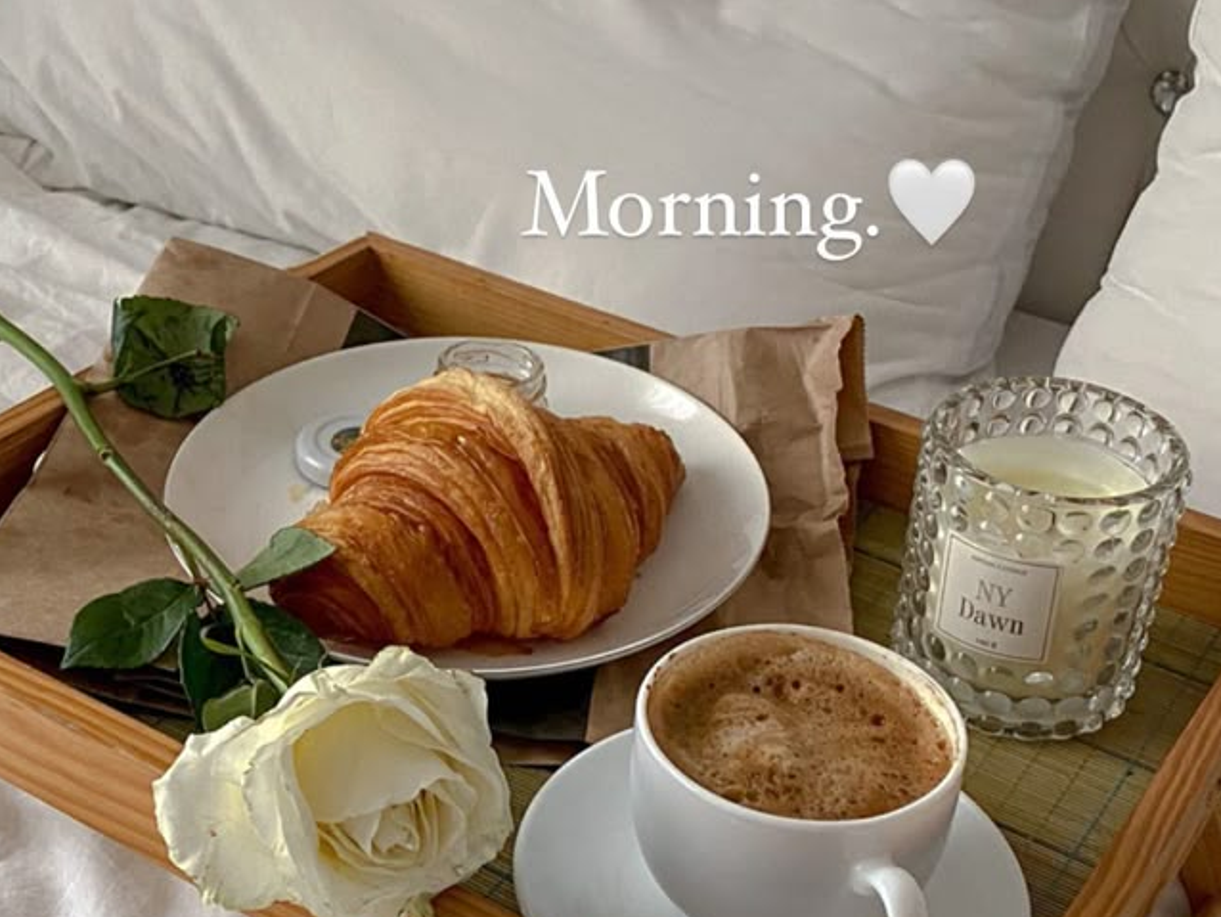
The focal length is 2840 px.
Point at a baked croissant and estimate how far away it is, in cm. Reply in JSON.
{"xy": [485, 517], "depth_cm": 90.1}
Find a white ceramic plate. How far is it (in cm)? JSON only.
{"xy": [356, 378], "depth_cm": 105.6}
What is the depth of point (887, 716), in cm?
82.2
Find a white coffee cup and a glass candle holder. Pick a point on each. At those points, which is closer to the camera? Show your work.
White coffee cup: at (797, 850), depth ~ 77.2 cm
Glass candle holder: at (1040, 550), depth ~ 89.5 cm
Compare the depths: 77.2 < 89.5
Answer: white coffee cup
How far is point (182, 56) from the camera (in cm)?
134.5
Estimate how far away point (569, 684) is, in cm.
93.6
